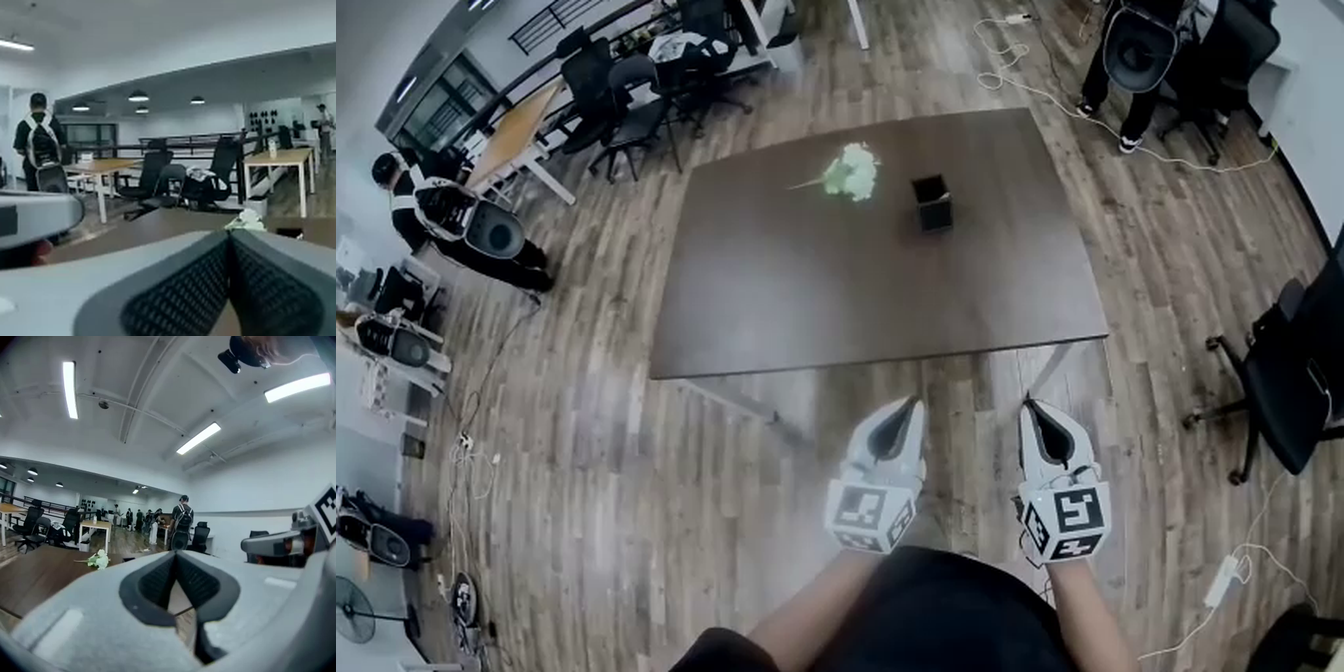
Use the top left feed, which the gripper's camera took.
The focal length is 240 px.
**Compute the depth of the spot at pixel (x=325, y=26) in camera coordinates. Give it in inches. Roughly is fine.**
92 in

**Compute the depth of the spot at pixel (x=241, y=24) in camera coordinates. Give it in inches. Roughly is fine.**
119 in

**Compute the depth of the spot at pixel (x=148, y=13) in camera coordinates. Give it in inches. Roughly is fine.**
156 in

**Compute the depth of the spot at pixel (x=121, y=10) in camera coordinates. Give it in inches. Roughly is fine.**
170 in

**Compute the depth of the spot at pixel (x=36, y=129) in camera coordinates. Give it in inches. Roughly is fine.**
116 in

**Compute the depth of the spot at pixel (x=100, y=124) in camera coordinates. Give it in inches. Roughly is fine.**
263 in

